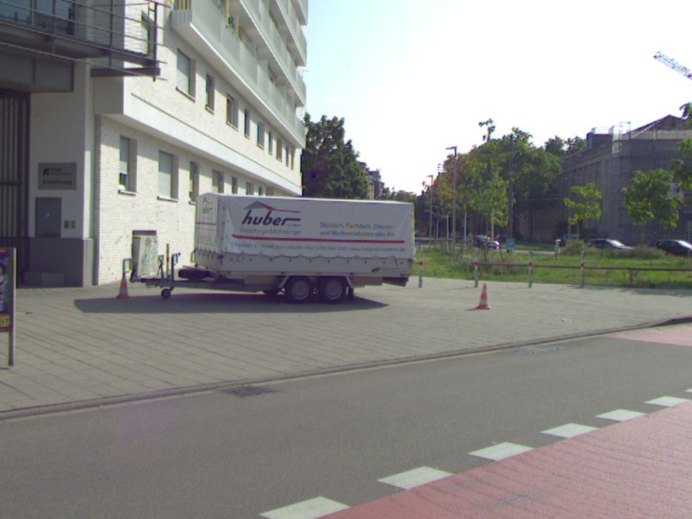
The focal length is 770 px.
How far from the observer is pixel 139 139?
65.4 ft

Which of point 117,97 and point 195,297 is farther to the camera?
point 117,97

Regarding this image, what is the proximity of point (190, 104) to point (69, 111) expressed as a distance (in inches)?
273

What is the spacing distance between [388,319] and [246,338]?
11.3 feet

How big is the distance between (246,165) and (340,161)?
35.6 m

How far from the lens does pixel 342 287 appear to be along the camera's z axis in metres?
15.6

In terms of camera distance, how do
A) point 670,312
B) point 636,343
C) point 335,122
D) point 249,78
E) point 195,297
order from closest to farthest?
1. point 636,343
2. point 195,297
3. point 670,312
4. point 249,78
5. point 335,122

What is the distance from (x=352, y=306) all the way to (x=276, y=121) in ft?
89.6

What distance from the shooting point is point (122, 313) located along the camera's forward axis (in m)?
12.3

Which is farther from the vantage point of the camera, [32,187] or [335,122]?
[335,122]

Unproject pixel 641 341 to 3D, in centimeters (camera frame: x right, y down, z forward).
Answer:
(442, 119, 1258)

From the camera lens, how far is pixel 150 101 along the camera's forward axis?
19027 mm

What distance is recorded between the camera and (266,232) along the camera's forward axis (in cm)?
1485

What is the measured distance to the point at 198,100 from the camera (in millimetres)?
24413

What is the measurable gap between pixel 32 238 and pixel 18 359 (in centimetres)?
938

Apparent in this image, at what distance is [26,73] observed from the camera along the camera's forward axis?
1571cm

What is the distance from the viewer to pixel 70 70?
654 inches

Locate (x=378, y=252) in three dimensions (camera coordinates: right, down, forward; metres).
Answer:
(0.61, -0.13, 15.80)

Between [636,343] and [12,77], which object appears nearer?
[636,343]

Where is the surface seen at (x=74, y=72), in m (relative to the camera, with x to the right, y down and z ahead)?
(-6.14, -4.08, 16.66)

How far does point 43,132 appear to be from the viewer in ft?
55.3

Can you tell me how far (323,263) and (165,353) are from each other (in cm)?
636

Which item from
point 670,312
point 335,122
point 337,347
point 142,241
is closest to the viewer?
point 337,347
